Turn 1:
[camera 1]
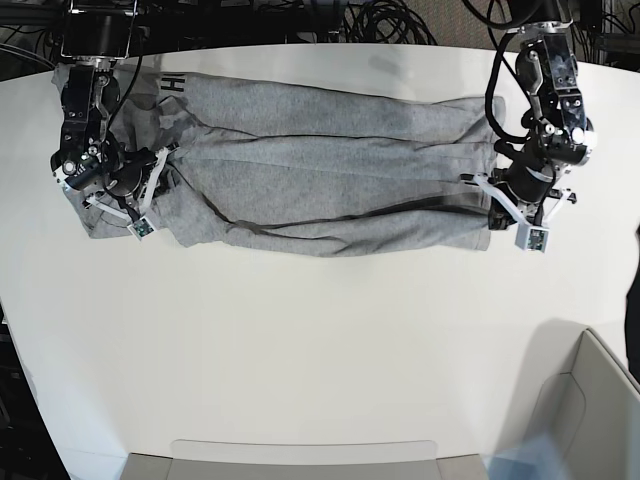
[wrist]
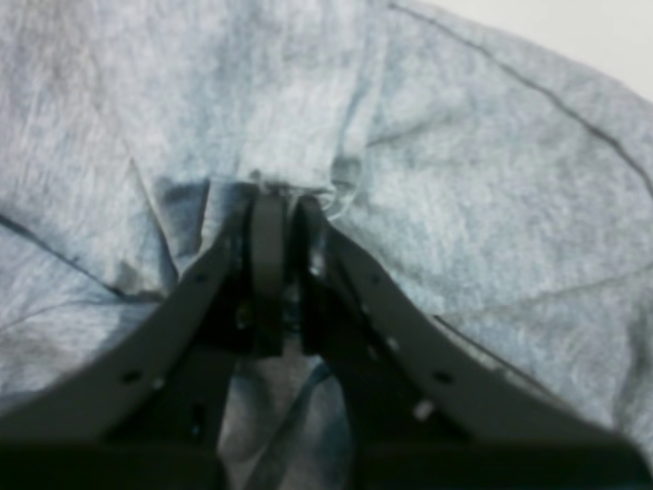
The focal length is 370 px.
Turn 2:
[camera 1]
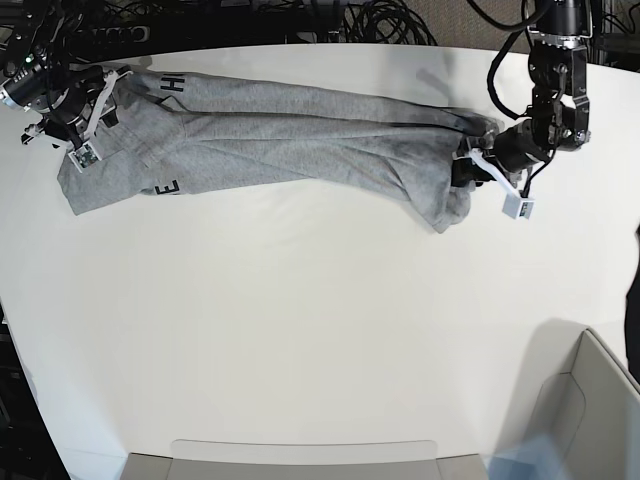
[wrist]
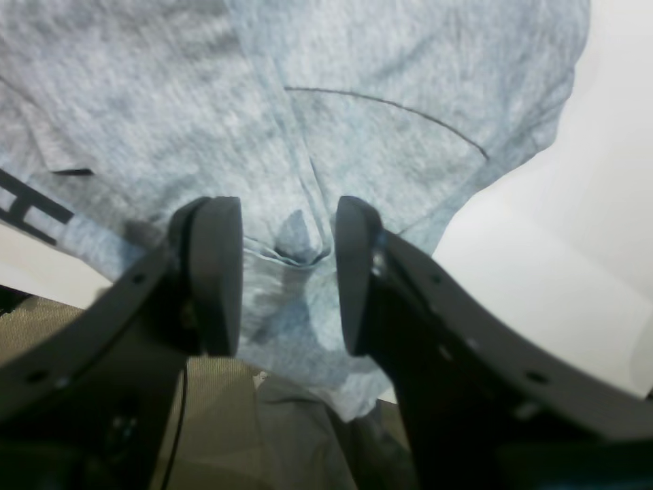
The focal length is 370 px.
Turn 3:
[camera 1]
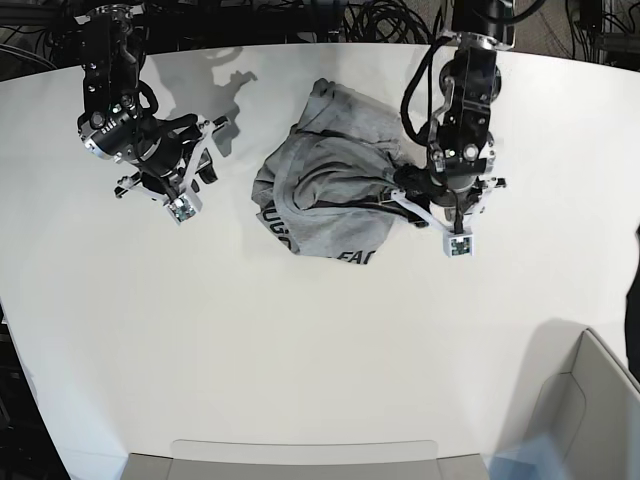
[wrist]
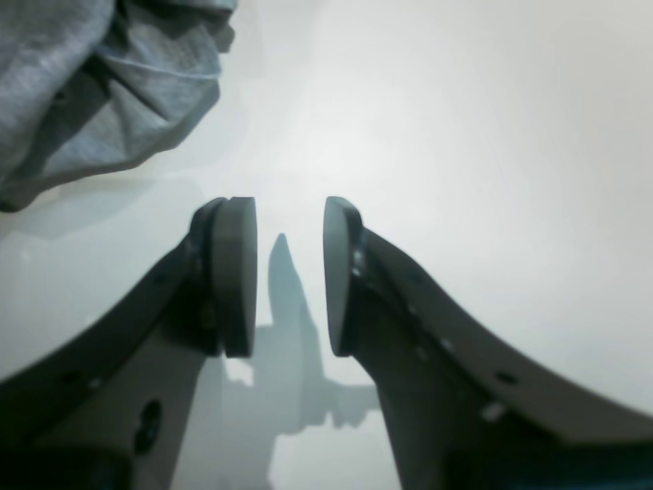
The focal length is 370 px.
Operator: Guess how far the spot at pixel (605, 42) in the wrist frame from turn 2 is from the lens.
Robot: Roughly 20.5 centimetres from the viewpoint.
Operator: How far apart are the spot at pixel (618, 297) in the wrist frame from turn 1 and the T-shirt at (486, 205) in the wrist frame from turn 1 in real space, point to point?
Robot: About 5.9 centimetres, straight-line.
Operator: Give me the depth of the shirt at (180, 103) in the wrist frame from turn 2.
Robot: Estimated at 15.8 centimetres.
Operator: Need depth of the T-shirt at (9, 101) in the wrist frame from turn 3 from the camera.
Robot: 12.3 centimetres from the camera.
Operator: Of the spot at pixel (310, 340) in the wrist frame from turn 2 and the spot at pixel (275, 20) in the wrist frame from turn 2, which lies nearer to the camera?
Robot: The spot at pixel (275, 20) in the wrist frame from turn 2, it seems.
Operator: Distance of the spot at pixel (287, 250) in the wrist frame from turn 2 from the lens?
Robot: It's 19.0 centimetres away.
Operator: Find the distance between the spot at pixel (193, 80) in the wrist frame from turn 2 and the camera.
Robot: 15.6 centimetres or so.
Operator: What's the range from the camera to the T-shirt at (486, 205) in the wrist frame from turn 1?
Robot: About 12.1 centimetres.
